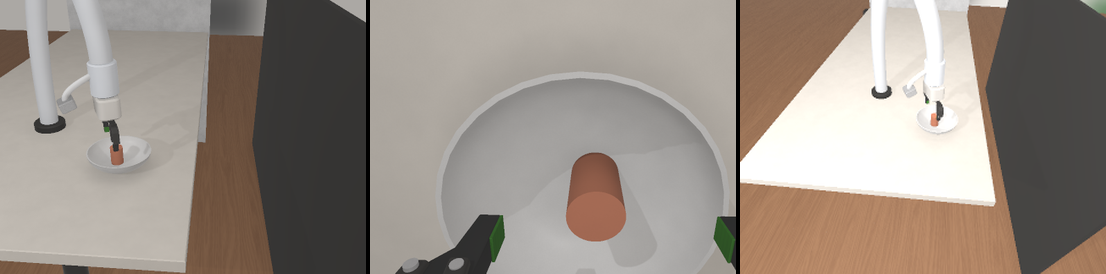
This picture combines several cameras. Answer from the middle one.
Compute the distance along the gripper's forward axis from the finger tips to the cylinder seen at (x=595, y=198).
1.8 cm
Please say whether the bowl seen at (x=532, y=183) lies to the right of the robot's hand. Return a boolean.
false
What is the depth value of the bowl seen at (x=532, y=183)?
18.7 cm
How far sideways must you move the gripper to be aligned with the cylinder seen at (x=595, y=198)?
left 0.6 cm
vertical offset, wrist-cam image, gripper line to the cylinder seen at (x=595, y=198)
up 0.2 cm
